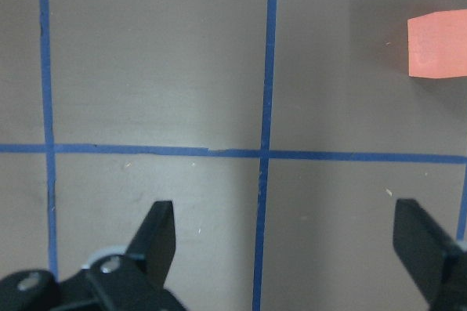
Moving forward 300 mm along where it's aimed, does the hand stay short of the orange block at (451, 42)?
no
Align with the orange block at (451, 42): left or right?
right
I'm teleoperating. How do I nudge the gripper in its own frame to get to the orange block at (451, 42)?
right by 167 mm, then up by 73 mm, then forward by 209 mm
